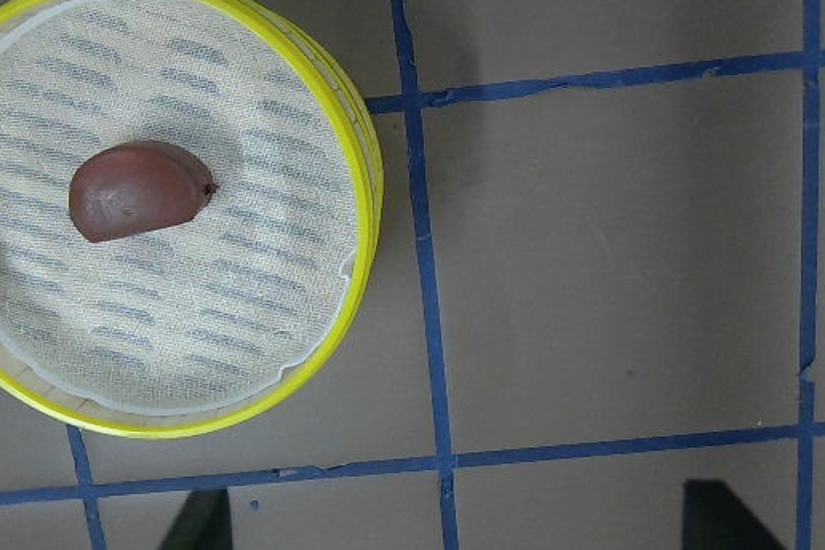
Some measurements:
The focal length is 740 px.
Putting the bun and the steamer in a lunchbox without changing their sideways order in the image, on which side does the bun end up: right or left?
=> left
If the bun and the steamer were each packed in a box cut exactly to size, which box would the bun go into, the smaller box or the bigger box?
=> the smaller box
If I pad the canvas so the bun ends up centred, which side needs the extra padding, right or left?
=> left
